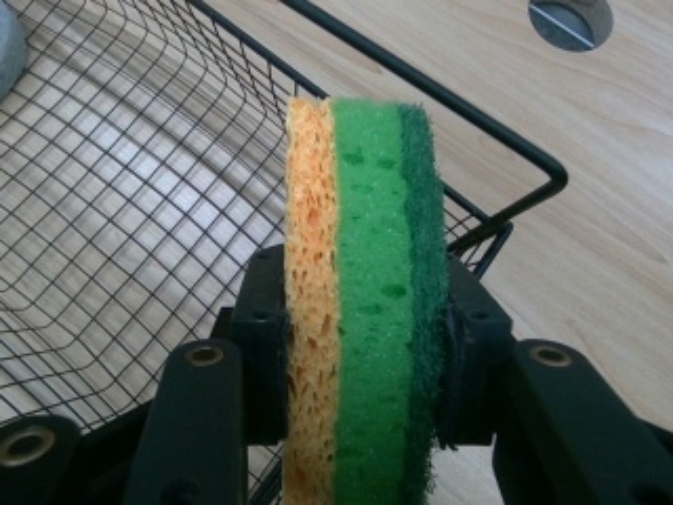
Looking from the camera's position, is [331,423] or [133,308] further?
[133,308]

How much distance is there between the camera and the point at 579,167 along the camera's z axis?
9.71 inches

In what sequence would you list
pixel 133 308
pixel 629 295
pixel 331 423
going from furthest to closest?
pixel 629 295 → pixel 133 308 → pixel 331 423

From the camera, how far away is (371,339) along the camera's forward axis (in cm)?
7.7

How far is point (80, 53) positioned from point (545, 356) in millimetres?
260

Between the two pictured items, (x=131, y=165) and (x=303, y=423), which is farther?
(x=131, y=165)

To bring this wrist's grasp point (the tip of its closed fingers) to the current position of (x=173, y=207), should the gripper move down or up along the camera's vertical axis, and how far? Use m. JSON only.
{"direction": "up", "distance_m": 0.031}

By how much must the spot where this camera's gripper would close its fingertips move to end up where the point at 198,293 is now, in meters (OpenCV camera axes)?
(-0.067, 0.011, 0.098)

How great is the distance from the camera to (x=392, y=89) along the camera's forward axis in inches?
9.68

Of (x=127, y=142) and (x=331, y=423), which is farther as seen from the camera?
(x=127, y=142)

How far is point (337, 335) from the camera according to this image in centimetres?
7.7

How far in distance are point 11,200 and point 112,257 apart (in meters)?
0.06

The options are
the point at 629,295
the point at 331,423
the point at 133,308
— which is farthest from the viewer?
the point at 629,295

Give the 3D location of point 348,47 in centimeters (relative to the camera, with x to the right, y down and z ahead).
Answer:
(0.6, -11.2, 24.9)

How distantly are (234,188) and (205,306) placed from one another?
2.34 inches

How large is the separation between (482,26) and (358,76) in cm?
7.9

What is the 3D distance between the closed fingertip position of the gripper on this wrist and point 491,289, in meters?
0.14

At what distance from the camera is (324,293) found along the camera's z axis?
78 mm

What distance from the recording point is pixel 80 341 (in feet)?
0.65

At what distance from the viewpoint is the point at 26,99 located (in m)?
0.23

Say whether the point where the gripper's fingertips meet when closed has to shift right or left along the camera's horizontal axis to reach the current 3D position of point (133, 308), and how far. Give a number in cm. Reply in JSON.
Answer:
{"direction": "left", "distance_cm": 9.7}

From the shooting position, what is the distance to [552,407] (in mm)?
63

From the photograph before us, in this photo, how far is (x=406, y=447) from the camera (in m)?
0.08

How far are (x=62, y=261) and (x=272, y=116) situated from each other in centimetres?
12.5

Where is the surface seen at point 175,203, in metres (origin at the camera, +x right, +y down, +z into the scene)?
(-0.079, -0.024, 0.220)

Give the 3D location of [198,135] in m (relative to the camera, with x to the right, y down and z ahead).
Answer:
(-0.070, -0.059, 0.228)

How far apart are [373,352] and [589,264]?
0.652 feet
